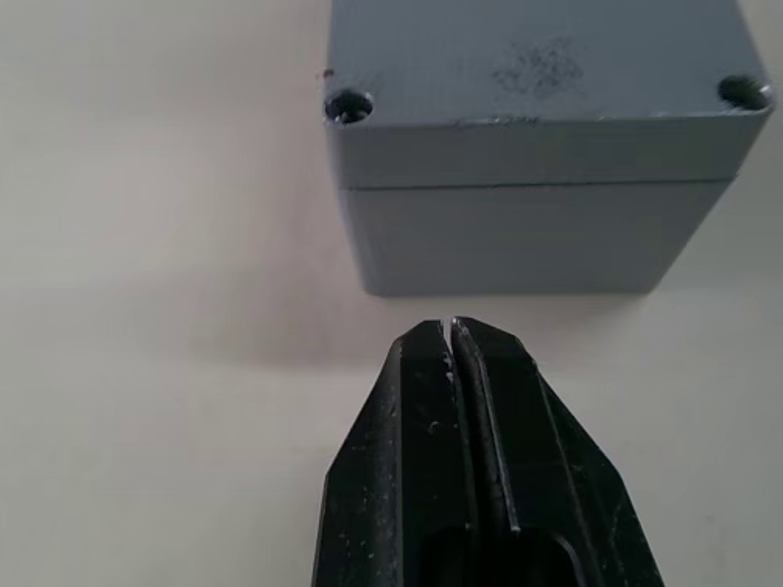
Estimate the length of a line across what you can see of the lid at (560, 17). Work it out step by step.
Actual size ≈ 7.3 cm
Edges: (332, 24), (738, 13)
Size in the image = √((738 - 332)² + (24 - 13)²) = 406 px
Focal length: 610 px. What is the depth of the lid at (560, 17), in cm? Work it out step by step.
Depth = focal length × actual size / size in the image = 610 × 7.3 / 406 = 11.0 cm
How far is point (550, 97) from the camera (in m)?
0.100
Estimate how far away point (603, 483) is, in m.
0.062
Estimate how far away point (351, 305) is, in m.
0.149
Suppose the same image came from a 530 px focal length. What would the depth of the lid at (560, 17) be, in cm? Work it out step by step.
Depth = focal length × actual size / size in the image = 530 × 7.3 / 406 = 9.5 cm
